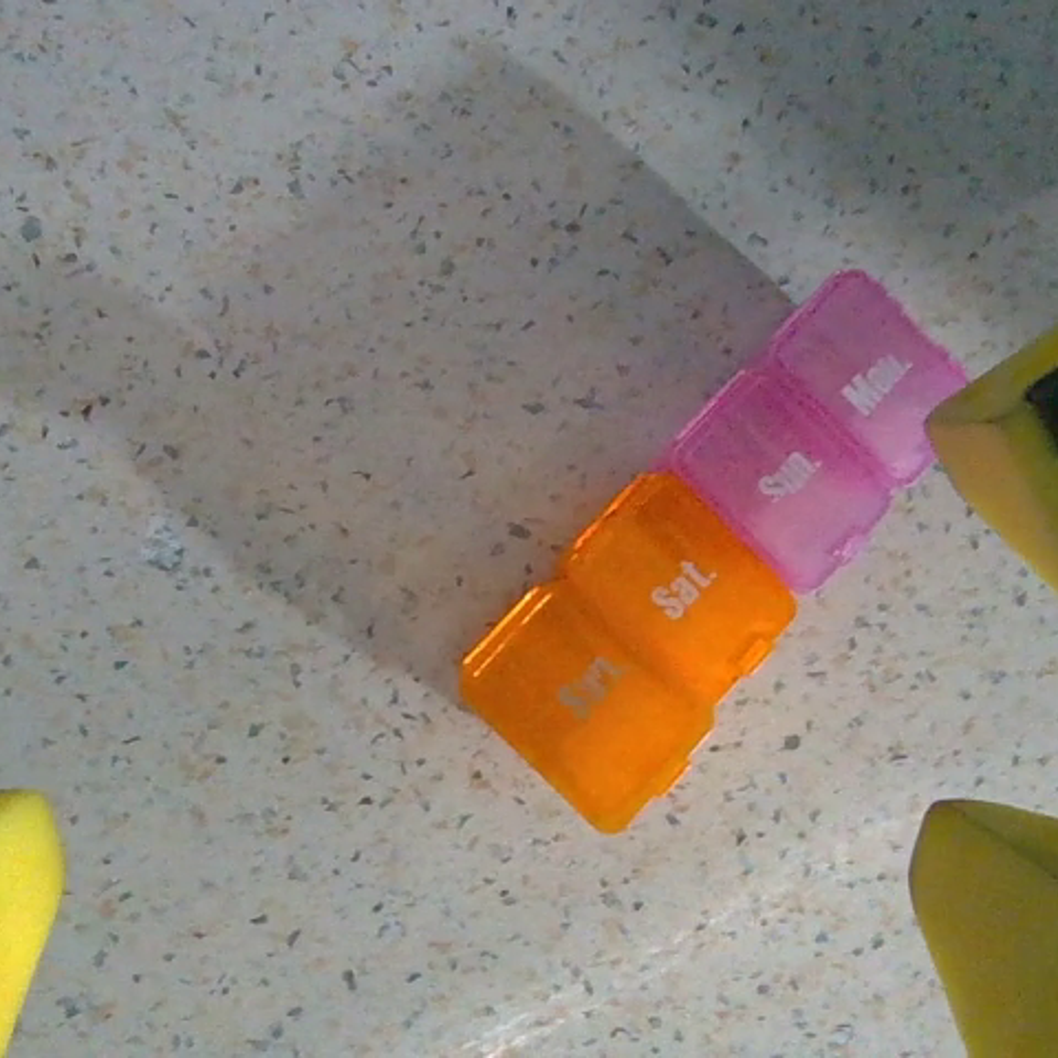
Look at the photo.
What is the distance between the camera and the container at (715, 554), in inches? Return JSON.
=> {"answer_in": 6.3}
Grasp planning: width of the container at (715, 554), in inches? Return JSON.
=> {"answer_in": 1.5}
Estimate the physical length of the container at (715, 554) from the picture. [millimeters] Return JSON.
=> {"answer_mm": 112}
